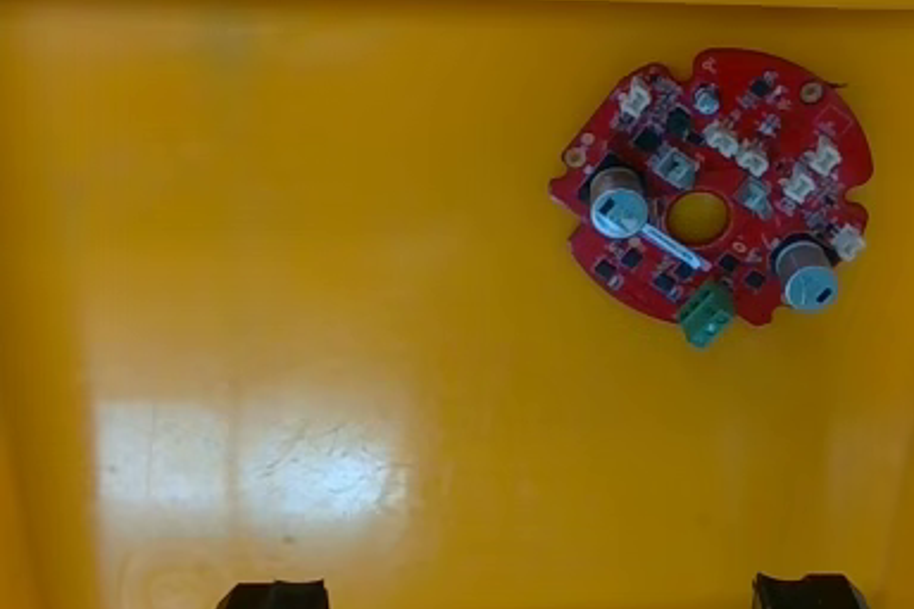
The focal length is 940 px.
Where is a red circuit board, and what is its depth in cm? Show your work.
Location: (796, 120)
Endpoints: (592, 277), (839, 90)
Size in the image = √((839 - 592)² + (277 - 90)²) = 310 px
Physical size ≈ 9.2 cm
Depth = focal length × physical size / size in the image = 940 × 9.2 / 310 = 27.9 cm
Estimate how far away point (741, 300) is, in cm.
29.3
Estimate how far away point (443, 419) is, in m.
0.31
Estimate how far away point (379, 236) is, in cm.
28.2
